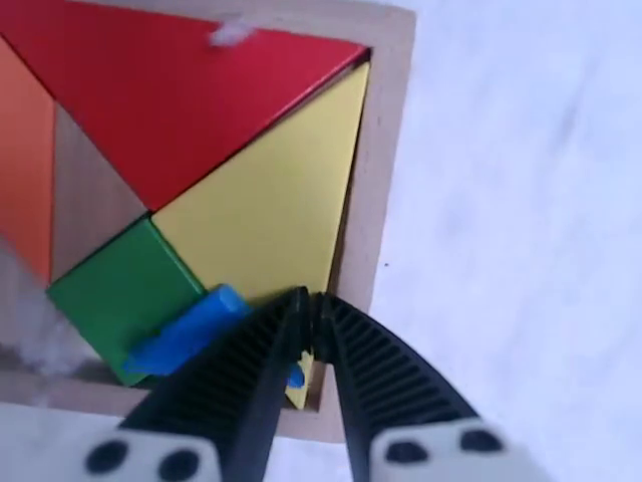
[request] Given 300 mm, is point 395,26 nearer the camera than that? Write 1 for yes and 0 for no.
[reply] 1
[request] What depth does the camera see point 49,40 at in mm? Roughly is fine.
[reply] 104 mm
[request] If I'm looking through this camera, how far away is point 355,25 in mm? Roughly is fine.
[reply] 105 mm
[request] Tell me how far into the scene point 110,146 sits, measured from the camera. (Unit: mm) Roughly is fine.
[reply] 109 mm
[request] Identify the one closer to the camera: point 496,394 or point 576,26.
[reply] Point 576,26
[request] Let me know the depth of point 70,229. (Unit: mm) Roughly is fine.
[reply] 114 mm
